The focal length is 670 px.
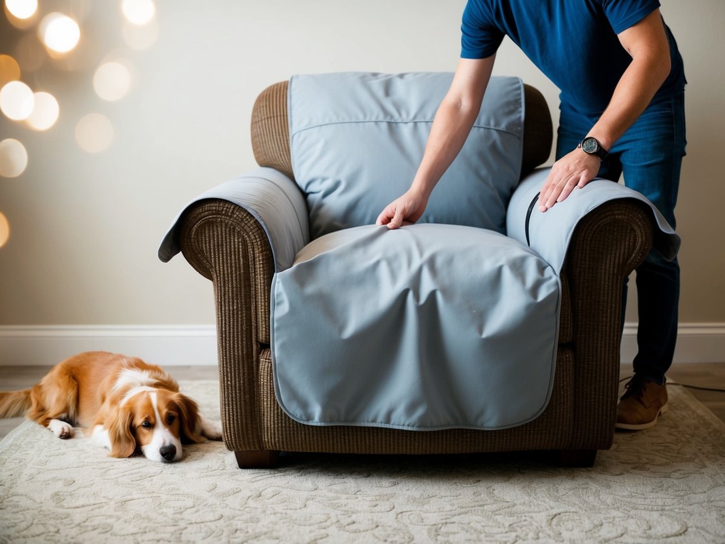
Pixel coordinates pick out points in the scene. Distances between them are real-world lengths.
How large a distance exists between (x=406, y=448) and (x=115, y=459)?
2.24 feet

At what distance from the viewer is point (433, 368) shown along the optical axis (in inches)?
52.6

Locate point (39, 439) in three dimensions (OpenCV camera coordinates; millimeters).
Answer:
(-802, 417, 1683)

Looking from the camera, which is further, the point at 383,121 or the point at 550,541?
the point at 383,121

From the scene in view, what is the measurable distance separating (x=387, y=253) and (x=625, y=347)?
4.47ft

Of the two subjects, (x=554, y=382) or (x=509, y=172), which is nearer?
(x=554, y=382)

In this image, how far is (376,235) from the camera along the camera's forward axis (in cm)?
144

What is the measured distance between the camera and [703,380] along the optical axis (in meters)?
2.14

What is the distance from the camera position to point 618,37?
1.49m

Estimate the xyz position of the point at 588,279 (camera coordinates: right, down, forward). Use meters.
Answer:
(0.46, 0.02, 1.37)

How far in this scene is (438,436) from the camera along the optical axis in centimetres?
139

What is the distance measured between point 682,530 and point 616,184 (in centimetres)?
69

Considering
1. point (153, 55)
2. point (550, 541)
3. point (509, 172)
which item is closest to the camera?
point (550, 541)

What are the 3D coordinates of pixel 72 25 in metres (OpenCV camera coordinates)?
(-0.96, -0.82, 2.25)

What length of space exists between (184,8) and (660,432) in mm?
1948

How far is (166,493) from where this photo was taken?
4.50ft

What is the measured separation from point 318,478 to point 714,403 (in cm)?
121

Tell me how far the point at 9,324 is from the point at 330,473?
1526 millimetres

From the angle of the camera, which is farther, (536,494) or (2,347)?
(2,347)

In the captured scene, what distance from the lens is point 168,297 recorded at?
7.82ft

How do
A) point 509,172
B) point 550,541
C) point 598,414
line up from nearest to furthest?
1. point 550,541
2. point 598,414
3. point 509,172

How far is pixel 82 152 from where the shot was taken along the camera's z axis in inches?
91.0

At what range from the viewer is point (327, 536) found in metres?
1.19
